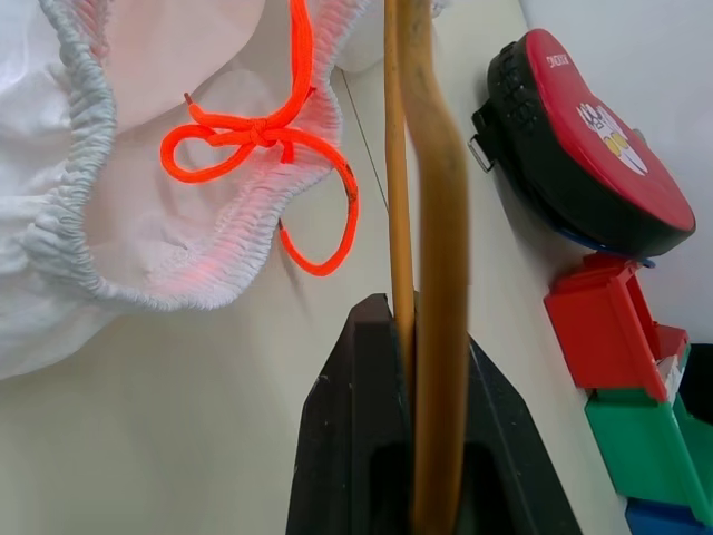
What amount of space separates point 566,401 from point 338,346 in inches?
16.47

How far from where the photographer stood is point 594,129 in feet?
1.251

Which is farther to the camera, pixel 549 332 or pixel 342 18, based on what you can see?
pixel 549 332

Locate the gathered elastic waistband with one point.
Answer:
(78, 167)

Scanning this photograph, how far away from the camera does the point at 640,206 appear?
1.113 feet

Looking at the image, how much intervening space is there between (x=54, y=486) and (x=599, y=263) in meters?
0.456

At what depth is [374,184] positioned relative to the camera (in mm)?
304

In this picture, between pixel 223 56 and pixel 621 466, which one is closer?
pixel 223 56

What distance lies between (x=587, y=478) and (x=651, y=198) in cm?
26.1

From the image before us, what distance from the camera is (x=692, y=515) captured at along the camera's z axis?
1.311ft

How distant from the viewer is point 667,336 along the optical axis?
465 mm

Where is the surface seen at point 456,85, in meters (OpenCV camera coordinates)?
(0.101, -0.173, 0.414)

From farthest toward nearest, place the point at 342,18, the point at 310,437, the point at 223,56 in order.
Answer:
the point at 223,56
the point at 342,18
the point at 310,437

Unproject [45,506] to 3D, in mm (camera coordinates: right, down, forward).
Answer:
(-102, 79, 147)

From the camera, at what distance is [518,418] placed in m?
0.064

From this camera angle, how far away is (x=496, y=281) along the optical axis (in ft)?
1.254

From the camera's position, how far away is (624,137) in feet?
1.400

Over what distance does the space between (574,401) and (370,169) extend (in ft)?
1.019
